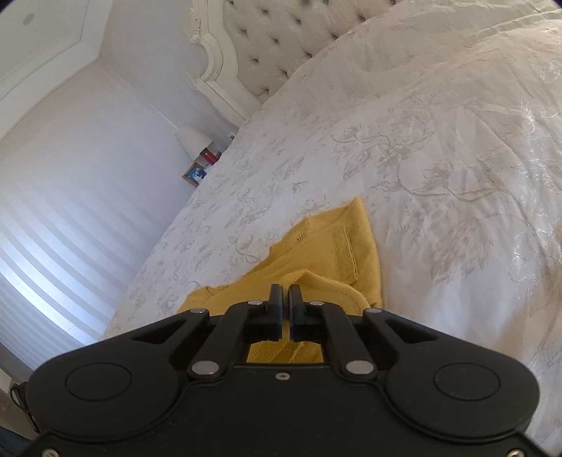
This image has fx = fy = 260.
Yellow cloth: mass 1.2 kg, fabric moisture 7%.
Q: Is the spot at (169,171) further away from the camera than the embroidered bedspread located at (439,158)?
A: yep
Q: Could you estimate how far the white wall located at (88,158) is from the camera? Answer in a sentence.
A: The camera sees the white wall located at (88,158) at a depth of 1.287 m.
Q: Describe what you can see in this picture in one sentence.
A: A black gripper is held over a bed with a pale, patterned cover, where a crumpled mustard-yellow cloth lies, with a tufted headboard behind.
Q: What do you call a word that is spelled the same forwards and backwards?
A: A palindrome
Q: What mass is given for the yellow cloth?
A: 1.2 kg
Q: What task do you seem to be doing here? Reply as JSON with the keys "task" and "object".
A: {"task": "picking up or folding a cloth on a bed", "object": "mustard-yellow cloth"}
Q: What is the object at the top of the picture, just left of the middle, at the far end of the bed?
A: It is a tufted headboard with a carved white frame.
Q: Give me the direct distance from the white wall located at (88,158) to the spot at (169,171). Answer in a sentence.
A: The white wall located at (88,158) and the spot at (169,171) sit about 0.600 m from each other.
